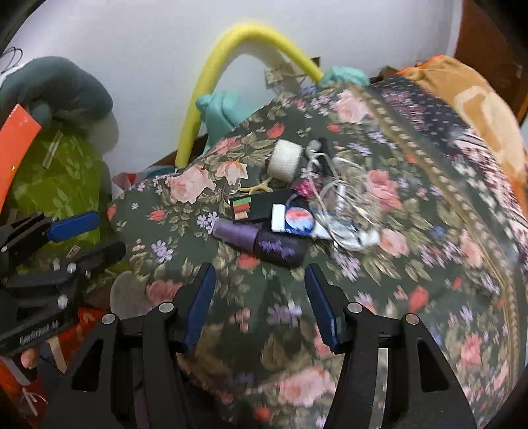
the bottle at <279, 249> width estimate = 2.3 centimetres
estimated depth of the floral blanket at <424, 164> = 21.2 centimetres
